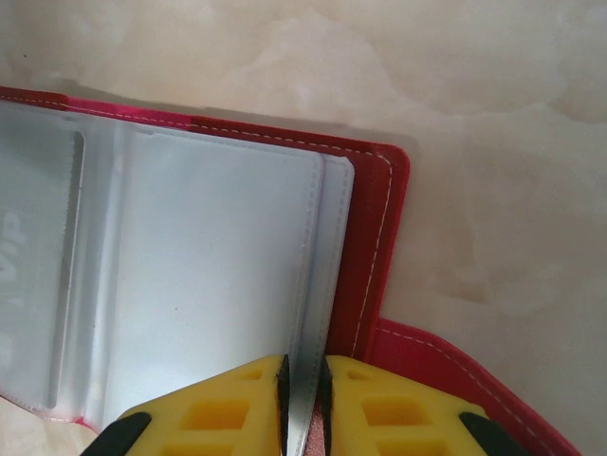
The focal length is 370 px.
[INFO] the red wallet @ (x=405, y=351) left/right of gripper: Right
